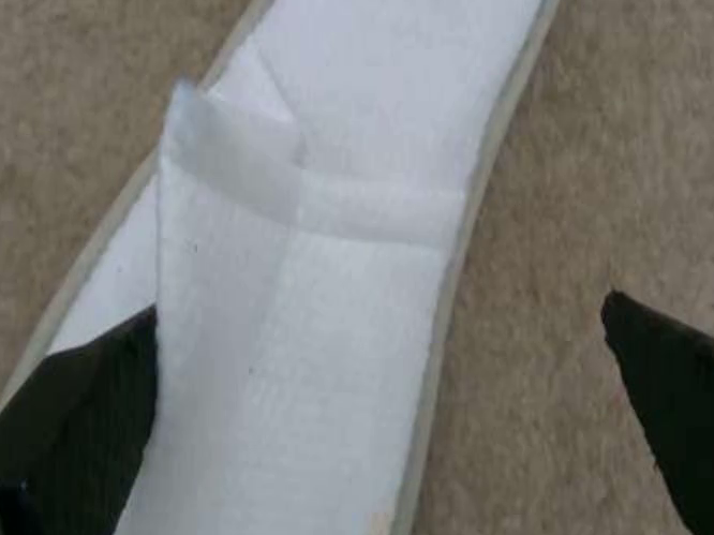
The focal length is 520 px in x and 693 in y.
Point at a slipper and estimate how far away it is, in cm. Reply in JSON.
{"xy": [293, 227], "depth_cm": 15.6}
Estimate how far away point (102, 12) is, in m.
0.18
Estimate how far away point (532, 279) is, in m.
0.18
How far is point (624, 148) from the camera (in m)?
0.20
